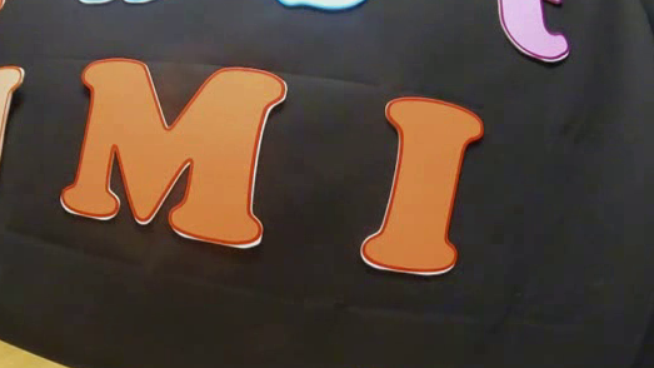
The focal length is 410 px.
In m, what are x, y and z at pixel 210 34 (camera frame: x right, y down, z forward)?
(-0.174, -0.274, 0.582)

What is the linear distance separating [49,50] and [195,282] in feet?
1.835

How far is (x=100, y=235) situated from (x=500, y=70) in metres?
0.712

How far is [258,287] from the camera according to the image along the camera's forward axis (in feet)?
1.884

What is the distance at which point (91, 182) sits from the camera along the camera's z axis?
0.564 meters

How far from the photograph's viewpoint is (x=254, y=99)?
1.868ft

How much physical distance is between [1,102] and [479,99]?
33.34 inches

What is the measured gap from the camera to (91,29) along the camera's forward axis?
586 mm

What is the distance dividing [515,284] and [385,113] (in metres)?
0.367

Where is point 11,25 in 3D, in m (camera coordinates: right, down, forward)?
(-0.638, -0.404, 0.589)

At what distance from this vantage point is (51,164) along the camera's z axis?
56.5 cm

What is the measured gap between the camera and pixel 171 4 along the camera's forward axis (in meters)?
0.589

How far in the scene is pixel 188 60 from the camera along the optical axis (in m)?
0.577

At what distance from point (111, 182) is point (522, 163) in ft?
2.115

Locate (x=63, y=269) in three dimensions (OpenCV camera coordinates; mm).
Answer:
(-450, 167, 570)

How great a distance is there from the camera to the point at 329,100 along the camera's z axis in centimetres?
57.4

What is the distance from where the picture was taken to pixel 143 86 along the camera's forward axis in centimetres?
57.0

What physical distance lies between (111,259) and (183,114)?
29.1 centimetres
